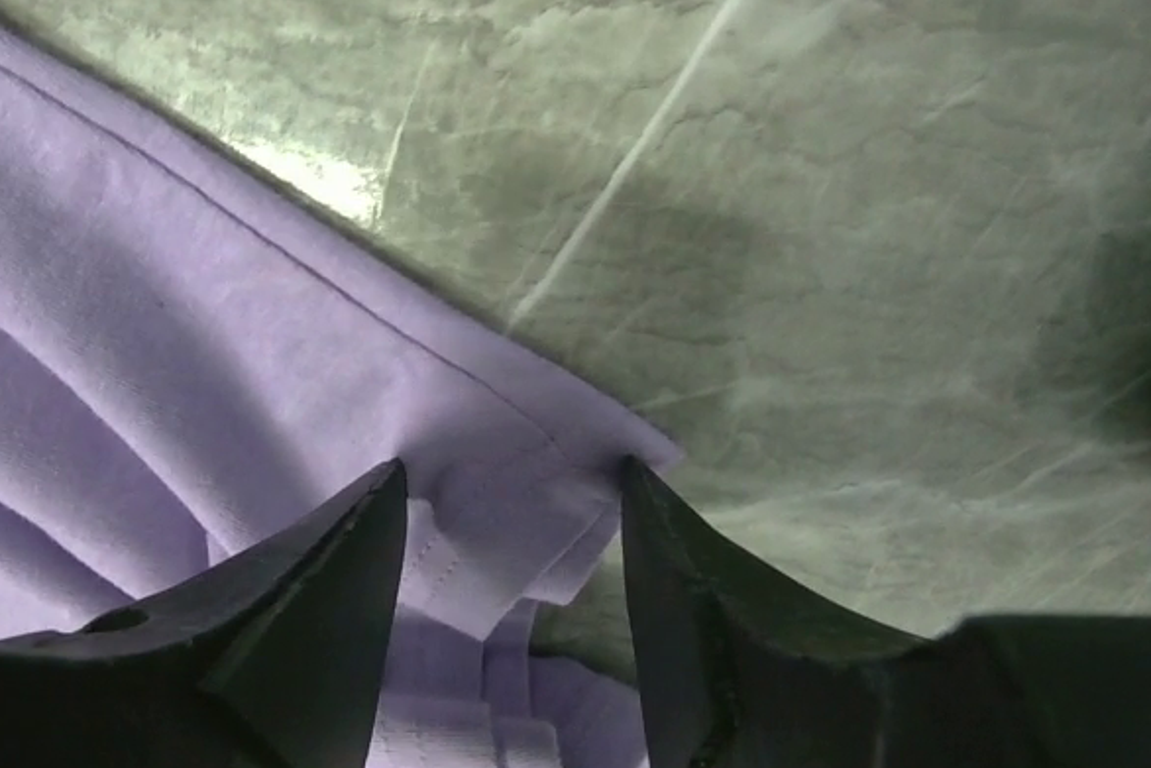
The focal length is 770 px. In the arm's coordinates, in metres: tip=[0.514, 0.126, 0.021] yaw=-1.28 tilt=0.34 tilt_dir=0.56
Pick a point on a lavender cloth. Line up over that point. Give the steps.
Lavender cloth: pixel (154, 360)
Where the gripper would land: (510, 480)
Error right in the image ≈ -0.065 m
Error up in the image ≈ 0.025 m
Image right, in the arm's axes = (cos(yaw), sin(yaw)) = (cos(-1.28), sin(-1.28)) = (0.287, -0.958)
Image up, in the arm's axes = (-sin(yaw), cos(yaw)) = (0.958, 0.287)
Move = error right × image right + error up × image up = -0.065 × (0.287, -0.958) + 0.025 × (0.958, 0.287) = (0.005, 0.069) m
New position = tip + move = (0.514, 0.126) + (0.005, 0.069) = (0.519, 0.195) m
Distance to move = √(0.005² + 0.069²) = 0.069 m
Lined up to begin with (within 0.02 m)? 0.069 ≥ 0.02, so no
